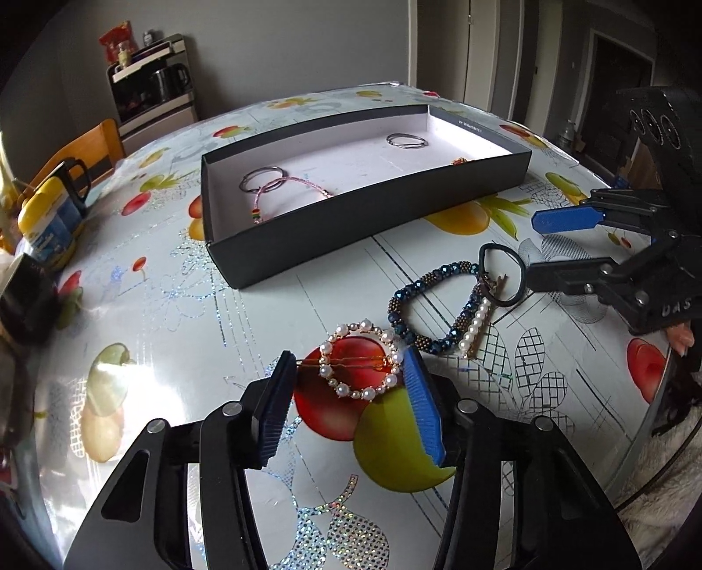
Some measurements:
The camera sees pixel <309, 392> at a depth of 0.12 metres.
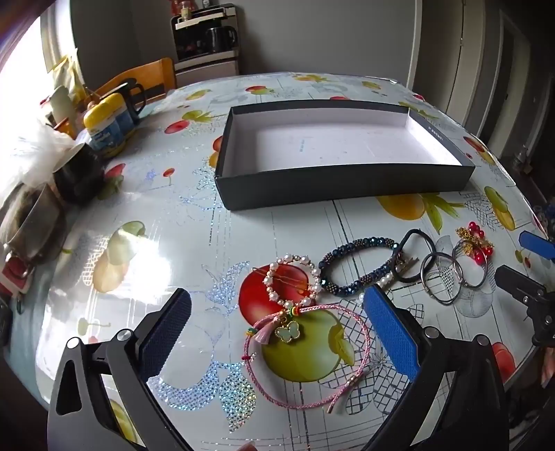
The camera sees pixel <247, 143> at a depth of 0.26 metres.
